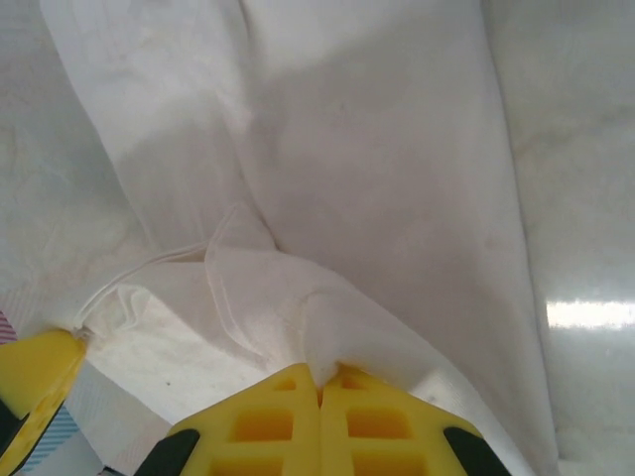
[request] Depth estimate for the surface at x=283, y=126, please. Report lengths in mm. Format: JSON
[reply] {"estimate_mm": 175}
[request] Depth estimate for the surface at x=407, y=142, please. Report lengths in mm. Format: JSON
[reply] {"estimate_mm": 149}
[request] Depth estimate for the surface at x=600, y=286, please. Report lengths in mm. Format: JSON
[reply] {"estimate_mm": 136}
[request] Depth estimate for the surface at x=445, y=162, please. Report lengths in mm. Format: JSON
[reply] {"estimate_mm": 145}
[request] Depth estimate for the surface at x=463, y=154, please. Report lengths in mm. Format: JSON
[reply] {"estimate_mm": 141}
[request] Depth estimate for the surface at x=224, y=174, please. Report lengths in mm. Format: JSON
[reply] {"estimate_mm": 206}
